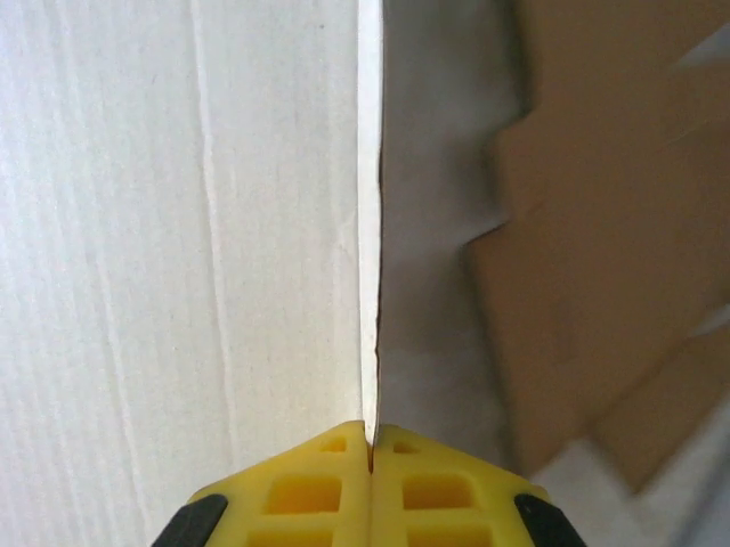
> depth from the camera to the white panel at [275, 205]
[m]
approximately 0.167 m
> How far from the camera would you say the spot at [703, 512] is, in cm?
approximately 44.2 cm
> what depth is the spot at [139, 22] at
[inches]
approximately 5.5 in
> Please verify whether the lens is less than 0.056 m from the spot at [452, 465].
no
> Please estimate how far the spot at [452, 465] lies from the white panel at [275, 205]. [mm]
approximately 121 mm
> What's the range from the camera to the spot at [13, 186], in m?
approximately 0.127 m
